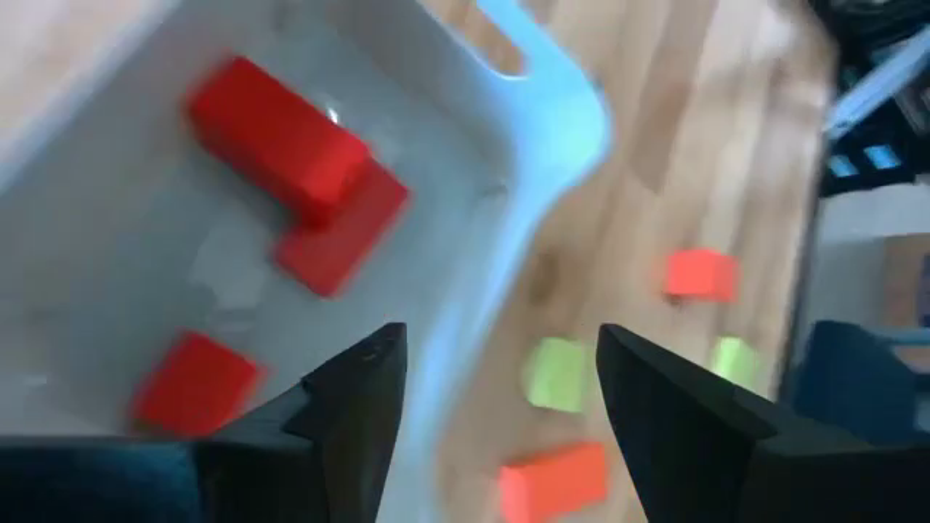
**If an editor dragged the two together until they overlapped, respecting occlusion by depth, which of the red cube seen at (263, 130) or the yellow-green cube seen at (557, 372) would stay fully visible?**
the red cube

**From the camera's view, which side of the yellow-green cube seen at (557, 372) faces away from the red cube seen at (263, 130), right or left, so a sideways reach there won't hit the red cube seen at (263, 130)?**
right

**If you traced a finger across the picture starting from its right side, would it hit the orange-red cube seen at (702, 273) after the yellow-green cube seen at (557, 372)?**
no

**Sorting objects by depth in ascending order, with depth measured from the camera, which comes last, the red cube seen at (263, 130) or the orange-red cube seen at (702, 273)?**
the orange-red cube

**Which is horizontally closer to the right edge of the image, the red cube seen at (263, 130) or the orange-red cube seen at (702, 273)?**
the orange-red cube

